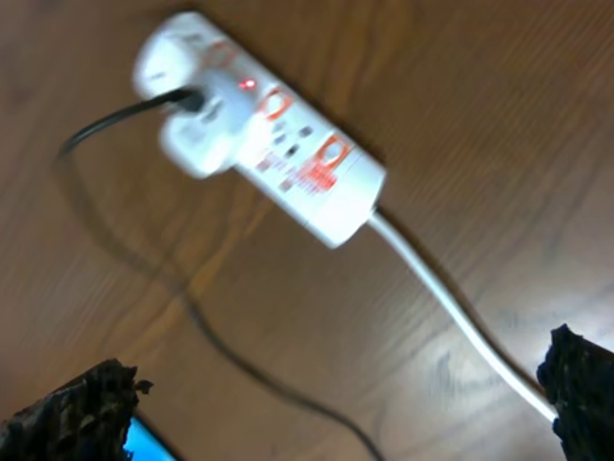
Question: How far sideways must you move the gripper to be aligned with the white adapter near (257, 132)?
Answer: left by 1.8 in

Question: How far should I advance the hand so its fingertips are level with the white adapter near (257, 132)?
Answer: around 8.9 in

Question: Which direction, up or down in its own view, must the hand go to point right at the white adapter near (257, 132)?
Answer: up

